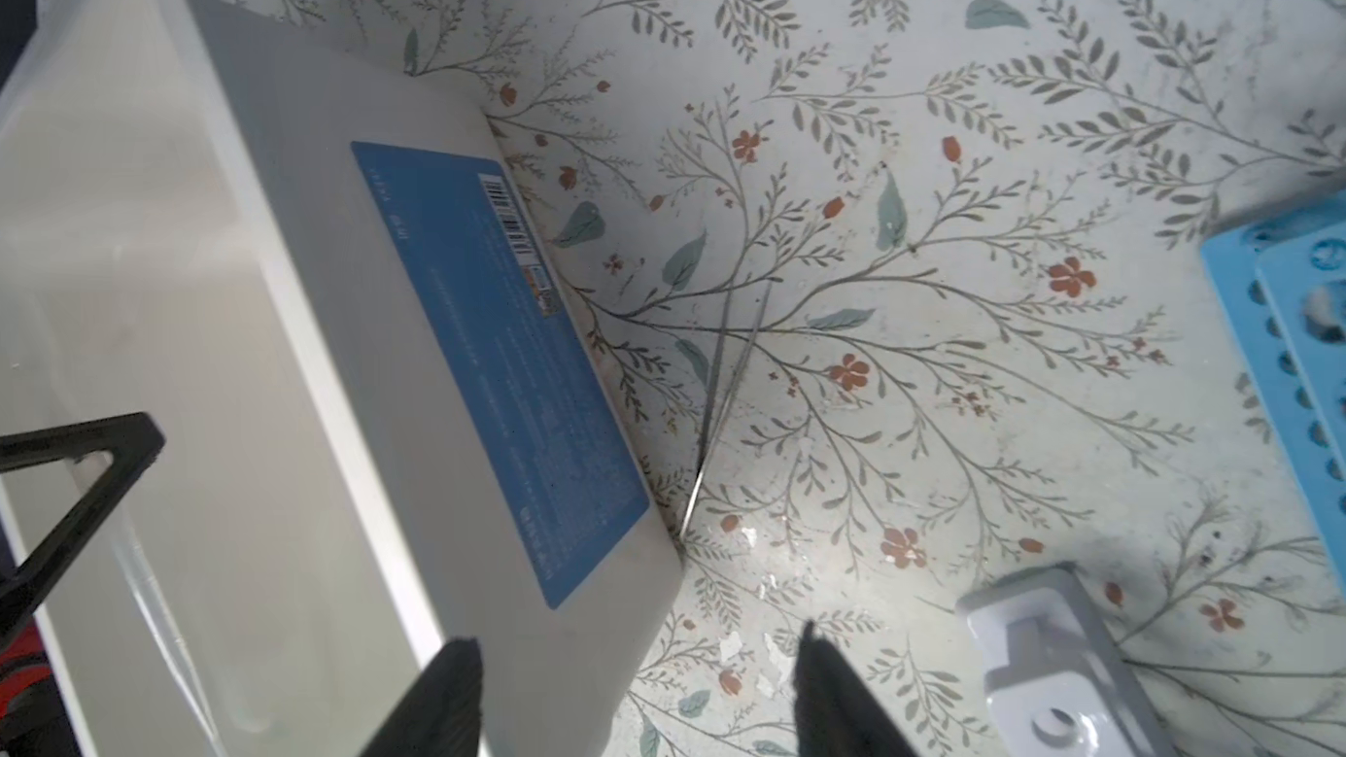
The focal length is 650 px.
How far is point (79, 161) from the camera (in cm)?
28.4
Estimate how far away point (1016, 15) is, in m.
0.248
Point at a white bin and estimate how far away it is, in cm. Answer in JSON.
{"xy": [390, 492], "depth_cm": 18.3}
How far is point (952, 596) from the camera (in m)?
0.282
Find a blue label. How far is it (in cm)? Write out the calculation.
Pixel: (487, 289)
Edge pixels: (427, 151), (601, 558)
Span in the image = √((601 - 427)² + (558 - 151)²) = 443 px
Actual span ≈ 18.0 cm
Distance from the camera = focal length · actual span / span in the image = 650 · 18.0 / 443 = 26.4 cm
